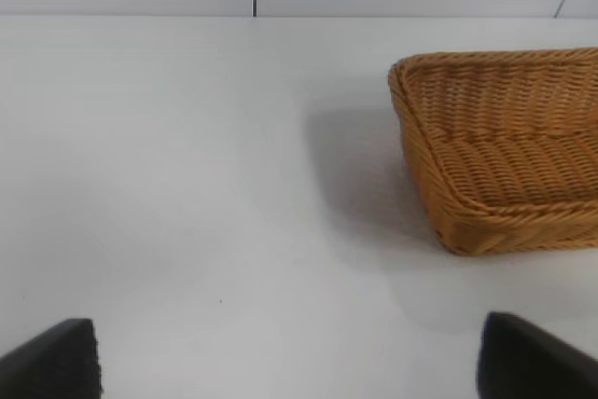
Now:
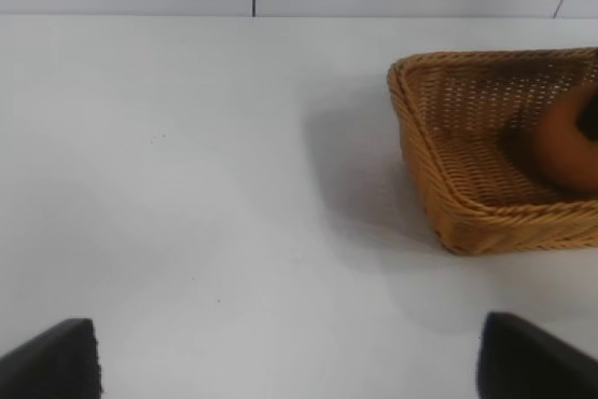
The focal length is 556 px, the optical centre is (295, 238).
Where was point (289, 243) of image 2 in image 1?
[290, 243]
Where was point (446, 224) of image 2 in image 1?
[447, 225]
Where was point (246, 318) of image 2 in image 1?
[247, 318]
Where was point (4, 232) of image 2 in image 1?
[6, 232]
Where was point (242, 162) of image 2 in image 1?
[244, 162]
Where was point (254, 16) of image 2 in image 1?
[255, 17]
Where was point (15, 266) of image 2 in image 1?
[16, 267]
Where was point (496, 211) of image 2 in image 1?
[497, 211]
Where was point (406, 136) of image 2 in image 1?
[407, 136]
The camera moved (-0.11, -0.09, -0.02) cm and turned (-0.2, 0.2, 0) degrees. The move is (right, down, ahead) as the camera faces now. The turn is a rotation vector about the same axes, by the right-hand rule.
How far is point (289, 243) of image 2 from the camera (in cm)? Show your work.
Same point in image 1: (290, 243)
Lens distortion: small
Corrected for the turn = (290, 243) rotated by (0.2, -0.2, 0) degrees = (288, 241)
Parallax in y = 241 − 243 = -2 px, too small to triangulate
Estimated depth ≈ 45.4 cm
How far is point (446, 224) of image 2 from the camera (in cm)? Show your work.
Same point in image 1: (447, 225)
Lens distortion: small
Corrected for the turn = (447, 225) rotated by (0.2, -0.2, 0) degrees = (445, 223)
Parallax in x = 445 − 446 = -1 px, too small to triangulate
Estimated depth ≈ 41.0 cm
